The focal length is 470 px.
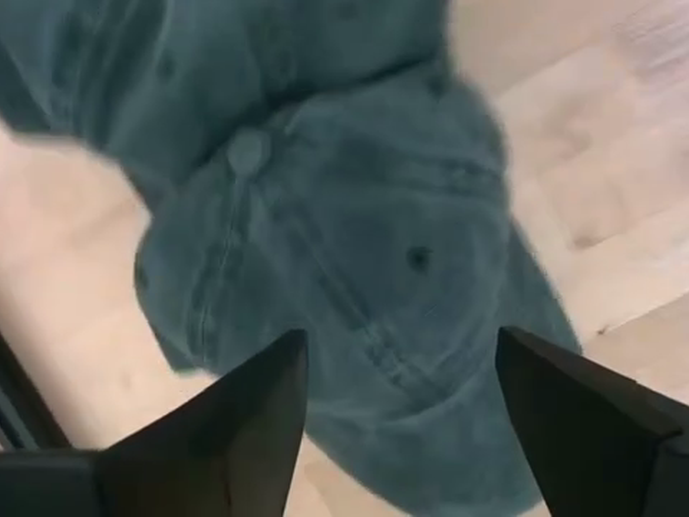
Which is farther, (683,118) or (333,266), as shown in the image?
(683,118)

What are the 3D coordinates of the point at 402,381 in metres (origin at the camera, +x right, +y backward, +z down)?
(0.022, -0.171, 0.045)

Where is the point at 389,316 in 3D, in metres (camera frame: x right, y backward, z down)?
(0.016, -0.164, 0.021)

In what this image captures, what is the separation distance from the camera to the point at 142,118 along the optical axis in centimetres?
15.7

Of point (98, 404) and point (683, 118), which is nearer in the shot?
point (683, 118)

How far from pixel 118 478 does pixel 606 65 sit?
27.0 centimetres

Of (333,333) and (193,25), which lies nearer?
(193,25)

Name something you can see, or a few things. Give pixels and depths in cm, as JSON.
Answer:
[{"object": "hat", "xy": [365, 273], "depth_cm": 16.1}]

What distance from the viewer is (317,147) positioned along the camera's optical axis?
0.515ft

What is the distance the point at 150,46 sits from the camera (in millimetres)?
143

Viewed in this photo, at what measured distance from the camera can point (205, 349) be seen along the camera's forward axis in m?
0.17

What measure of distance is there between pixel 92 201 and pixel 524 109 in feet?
0.77

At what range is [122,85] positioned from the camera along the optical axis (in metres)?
0.15

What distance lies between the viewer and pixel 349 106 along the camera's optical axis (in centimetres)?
15.8

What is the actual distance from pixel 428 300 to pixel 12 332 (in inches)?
9.71

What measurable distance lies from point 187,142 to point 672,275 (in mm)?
248

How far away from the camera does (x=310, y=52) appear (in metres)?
0.15

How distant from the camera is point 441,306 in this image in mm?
166
